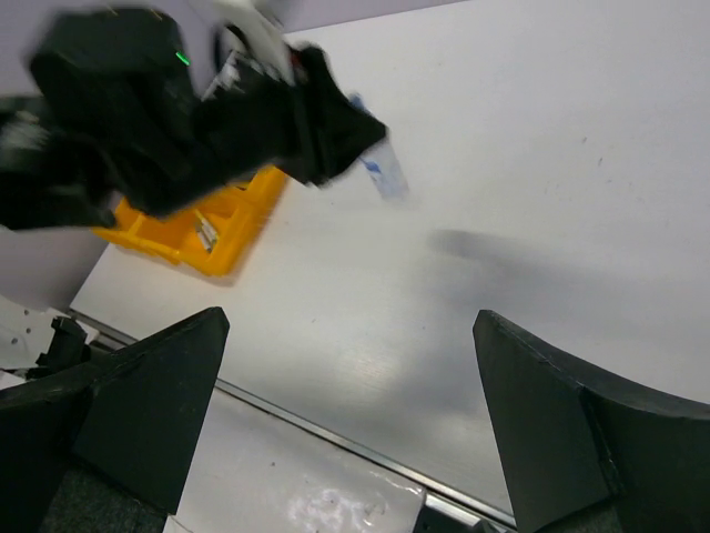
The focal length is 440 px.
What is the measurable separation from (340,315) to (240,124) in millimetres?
299

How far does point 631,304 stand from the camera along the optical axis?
0.395 metres

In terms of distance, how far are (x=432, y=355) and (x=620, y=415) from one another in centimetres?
39.8

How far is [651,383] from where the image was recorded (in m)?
0.360

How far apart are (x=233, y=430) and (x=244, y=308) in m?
0.166

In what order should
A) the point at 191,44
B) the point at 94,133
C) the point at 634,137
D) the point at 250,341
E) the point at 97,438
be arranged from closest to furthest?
1. the point at 97,438
2. the point at 94,133
3. the point at 634,137
4. the point at 250,341
5. the point at 191,44

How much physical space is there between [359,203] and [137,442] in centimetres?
52.9

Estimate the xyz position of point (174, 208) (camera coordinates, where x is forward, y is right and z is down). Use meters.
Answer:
(0.280, -0.123, -0.036)

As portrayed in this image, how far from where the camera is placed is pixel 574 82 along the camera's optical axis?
0.543 m

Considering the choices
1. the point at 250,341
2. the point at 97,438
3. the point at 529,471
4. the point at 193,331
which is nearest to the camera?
the point at 97,438

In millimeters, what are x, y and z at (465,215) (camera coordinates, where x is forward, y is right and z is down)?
(520, 120, -56)

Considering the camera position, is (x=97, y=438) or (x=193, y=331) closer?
(x=97, y=438)

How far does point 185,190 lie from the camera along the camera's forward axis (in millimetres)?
275

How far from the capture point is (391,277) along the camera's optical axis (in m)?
0.526

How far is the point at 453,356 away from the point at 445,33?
1.755ft

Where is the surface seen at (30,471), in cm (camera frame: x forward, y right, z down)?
(6.3, -4.9, 3.0)

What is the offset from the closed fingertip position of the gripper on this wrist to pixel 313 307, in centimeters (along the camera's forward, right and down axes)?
(40.7, -5.9, 3.7)

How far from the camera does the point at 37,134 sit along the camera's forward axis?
0.238 meters

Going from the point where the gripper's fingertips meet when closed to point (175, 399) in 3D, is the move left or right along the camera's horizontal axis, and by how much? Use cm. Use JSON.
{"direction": "left", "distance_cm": 4.3}

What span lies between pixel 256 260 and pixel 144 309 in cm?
22.4

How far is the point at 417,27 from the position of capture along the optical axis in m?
0.743

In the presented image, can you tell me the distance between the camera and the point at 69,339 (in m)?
0.575

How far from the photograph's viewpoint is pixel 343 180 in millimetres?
644

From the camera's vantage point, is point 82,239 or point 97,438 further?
point 82,239

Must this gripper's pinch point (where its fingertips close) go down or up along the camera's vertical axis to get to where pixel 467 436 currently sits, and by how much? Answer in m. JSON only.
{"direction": "down", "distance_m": 0.143}

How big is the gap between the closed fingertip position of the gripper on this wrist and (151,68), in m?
0.159
